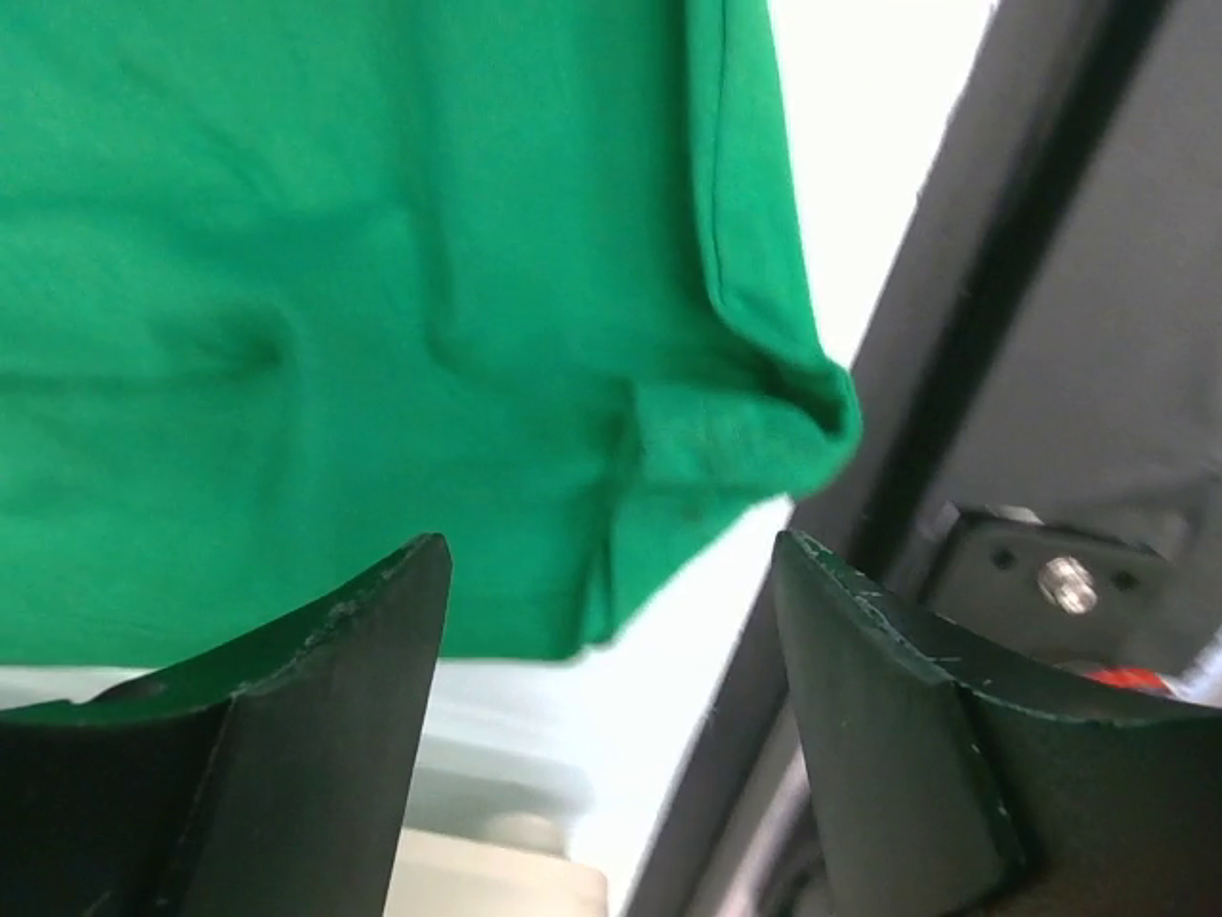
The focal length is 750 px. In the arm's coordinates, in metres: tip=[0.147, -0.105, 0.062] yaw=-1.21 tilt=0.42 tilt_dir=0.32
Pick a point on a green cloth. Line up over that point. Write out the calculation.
Green cloth: at (367, 276)
Going straight down, the gripper lands at: (608, 431)
Error right in the picture ~ -0.058 m
Error up in the picture ~ 0.043 m
Picture right, in the arm's axes = (cos(yaw), sin(yaw)) = (cos(-1.21), sin(-1.21)) = (0.353, -0.936)
Picture up, in the arm's axes = (-sin(yaw), cos(yaw)) = (0.936, 0.353)
Move = error right * picture right + error up * picture up = -0.058 * (0.353, -0.936) + 0.043 * (0.936, 0.353) = (0.020, 0.069) m
Goal = tip + move = (0.147, -0.105) + (0.020, 0.069) = (0.167, -0.036) m
Distance to move = sqrt(0.020**2 + 0.069**2) = 0.072 m
Lined up to begin with (within 0.02 m)? 0.072 >= 0.02, so no
